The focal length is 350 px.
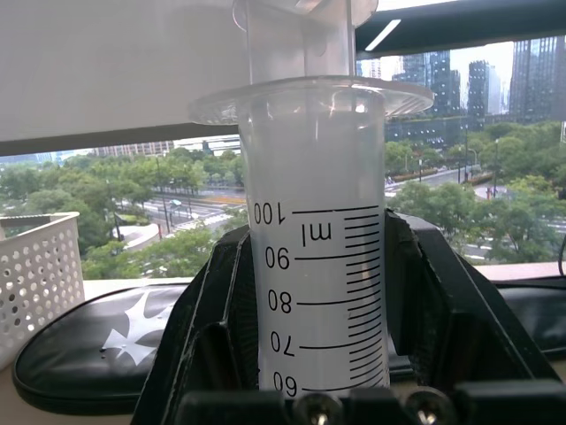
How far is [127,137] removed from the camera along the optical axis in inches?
19.69

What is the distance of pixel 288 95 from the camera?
76 mm

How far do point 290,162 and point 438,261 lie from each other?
0.120 feet

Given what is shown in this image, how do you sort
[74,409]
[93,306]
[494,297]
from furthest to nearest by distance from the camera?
[93,306] > [74,409] > [494,297]

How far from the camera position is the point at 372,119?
0.080 metres

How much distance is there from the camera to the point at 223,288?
0.070 metres

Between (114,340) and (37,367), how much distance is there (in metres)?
0.058

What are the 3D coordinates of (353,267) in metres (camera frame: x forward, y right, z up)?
(0.078, 0.017, -0.013)

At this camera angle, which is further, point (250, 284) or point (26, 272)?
point (26, 272)

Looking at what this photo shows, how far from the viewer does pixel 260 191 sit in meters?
0.082

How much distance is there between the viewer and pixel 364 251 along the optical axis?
7.9 cm

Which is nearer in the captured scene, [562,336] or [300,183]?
[300,183]

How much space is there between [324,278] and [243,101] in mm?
44

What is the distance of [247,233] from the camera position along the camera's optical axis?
90 millimetres

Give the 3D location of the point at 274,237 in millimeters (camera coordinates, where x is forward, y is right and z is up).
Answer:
(80, 0, -6)

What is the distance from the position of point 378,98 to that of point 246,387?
0.226ft

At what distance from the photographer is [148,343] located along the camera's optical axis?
0.942 feet

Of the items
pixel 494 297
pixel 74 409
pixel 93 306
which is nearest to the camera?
pixel 494 297

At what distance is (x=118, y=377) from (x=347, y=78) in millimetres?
270

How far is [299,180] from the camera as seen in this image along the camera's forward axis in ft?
0.251

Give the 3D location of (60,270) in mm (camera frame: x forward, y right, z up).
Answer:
(367, -227, -62)

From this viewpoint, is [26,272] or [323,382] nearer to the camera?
[323,382]

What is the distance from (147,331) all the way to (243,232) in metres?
0.255
